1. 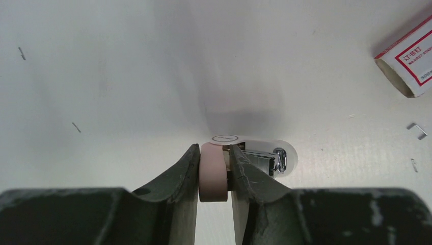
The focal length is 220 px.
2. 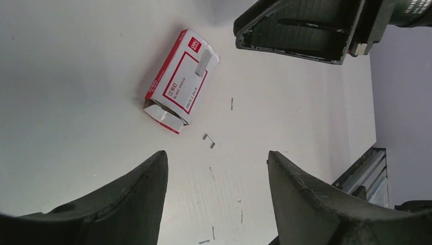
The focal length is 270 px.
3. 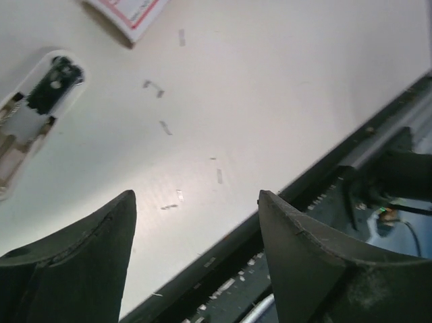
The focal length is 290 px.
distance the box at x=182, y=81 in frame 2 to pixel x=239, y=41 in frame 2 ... 5.3 cm
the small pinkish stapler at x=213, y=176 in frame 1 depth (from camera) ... 11.2 cm
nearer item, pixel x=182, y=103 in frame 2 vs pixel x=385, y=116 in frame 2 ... Pixel x=182, y=103 in frame 2
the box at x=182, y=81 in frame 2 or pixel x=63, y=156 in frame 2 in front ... Pixel x=63, y=156 in frame 2
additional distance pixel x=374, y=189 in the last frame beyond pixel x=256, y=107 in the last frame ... 12.2 cm
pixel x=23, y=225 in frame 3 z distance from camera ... 16.2 cm
